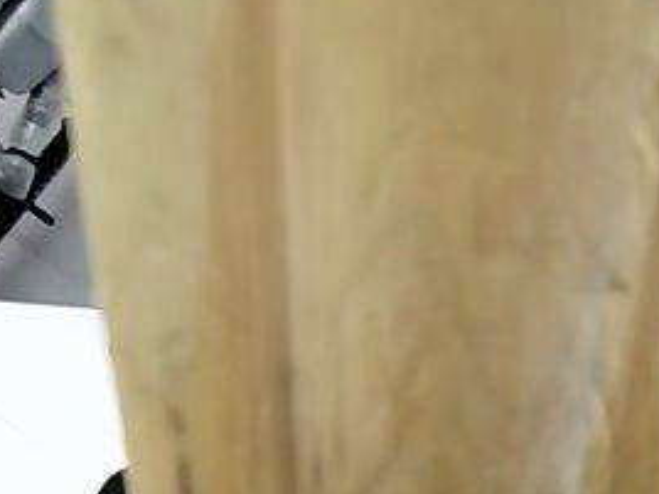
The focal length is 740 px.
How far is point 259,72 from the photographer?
5.8 cm

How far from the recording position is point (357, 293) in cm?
5.8

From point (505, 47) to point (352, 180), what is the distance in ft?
0.05

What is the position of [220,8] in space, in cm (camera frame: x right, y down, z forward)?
(-0.7, -1.6, 5.7)

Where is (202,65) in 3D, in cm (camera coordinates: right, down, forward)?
(-0.9, -1.3, 5.9)

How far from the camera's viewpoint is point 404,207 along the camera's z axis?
0.06 m

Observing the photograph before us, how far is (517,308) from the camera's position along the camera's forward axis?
0.186ft

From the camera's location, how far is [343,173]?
57 millimetres

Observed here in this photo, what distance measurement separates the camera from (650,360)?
0.186ft

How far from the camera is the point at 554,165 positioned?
0.06 m

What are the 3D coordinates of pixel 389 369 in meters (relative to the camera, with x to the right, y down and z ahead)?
(0.005, 0.010, 0.058)

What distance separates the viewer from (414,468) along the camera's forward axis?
58mm

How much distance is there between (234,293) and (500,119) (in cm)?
2.4

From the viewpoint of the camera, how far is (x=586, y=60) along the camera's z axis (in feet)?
0.18
